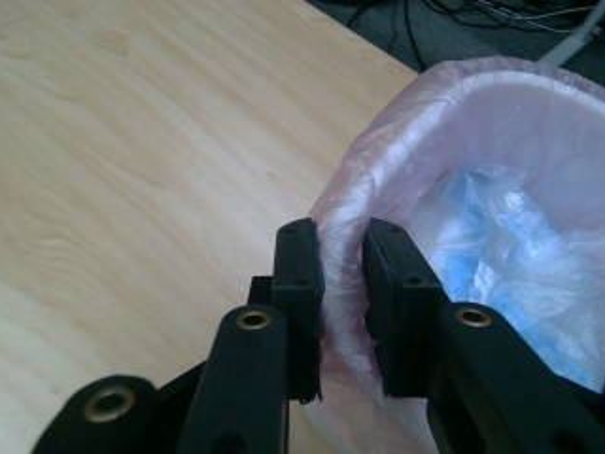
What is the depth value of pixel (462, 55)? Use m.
1.486 m
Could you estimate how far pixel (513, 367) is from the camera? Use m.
0.056 m
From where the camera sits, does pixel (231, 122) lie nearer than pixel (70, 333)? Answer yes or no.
no
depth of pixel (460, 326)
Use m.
0.066 m
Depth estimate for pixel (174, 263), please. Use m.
0.259 m
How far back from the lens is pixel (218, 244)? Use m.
0.269 m
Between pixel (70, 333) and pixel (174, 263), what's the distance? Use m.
0.069 m
